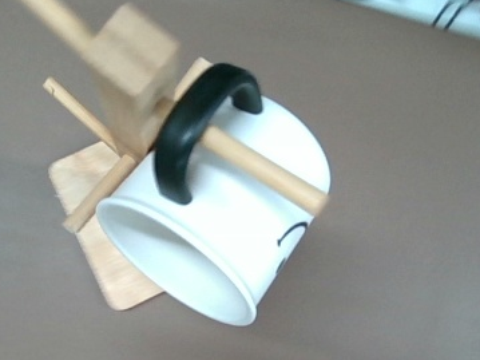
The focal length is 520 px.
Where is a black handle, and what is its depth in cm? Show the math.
Location: (223, 80)
Opposite edges: (157, 184), (247, 71)
Span in pixels = √((247 - 157)² + (184 - 71)²) = 144 px
True span ≈ 6.0 cm
Depth = focal length × true span / span in pixels = 520 × 6.0 / 144 = 21.7 cm
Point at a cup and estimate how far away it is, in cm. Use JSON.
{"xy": [211, 234], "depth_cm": 22.1}
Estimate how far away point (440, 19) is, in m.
0.558
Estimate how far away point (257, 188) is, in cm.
23.1
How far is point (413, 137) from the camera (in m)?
0.542
